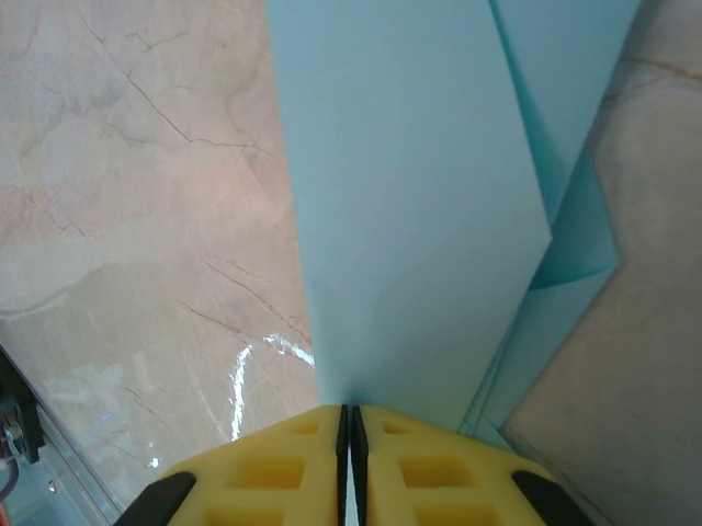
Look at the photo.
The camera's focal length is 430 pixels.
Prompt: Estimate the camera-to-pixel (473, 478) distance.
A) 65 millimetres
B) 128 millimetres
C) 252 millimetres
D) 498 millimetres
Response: A)

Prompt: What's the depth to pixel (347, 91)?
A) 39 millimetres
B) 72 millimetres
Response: B)

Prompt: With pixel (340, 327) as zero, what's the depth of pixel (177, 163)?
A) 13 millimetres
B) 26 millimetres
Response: B)

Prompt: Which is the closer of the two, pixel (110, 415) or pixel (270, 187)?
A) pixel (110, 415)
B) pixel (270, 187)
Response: B)

